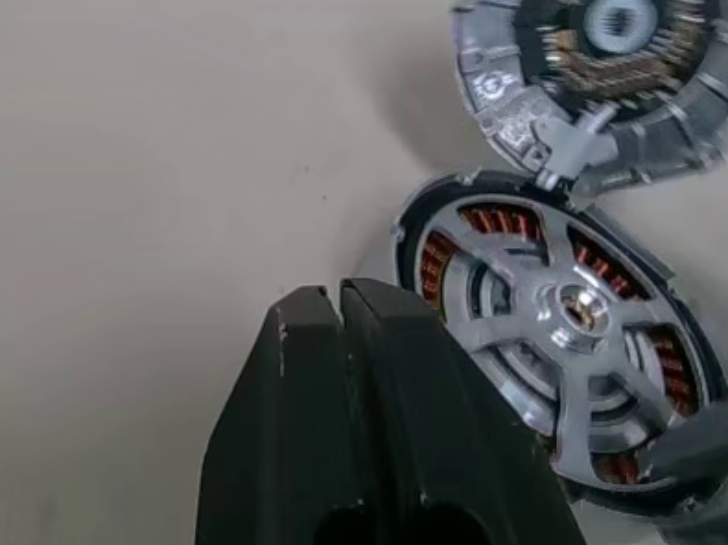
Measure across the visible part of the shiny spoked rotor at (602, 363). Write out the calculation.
Real size ≈ 8.6 cm
Endpoints: (450, 178), (709, 492)
Size in pixels = √((709 − 450)² + (492 − 178)²) = 407 px
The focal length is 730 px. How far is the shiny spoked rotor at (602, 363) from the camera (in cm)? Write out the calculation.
Distance = focal length × real size / size in pixels = 730 × 8.6 / 407 = 15.4 cm
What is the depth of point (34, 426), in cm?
12.8
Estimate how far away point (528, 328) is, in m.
0.166
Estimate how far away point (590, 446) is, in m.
0.154
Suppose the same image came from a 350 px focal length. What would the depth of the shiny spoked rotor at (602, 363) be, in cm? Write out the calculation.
Distance = focal length × real size / size in pixels = 350 × 8.6 / 407 = 7.4 cm
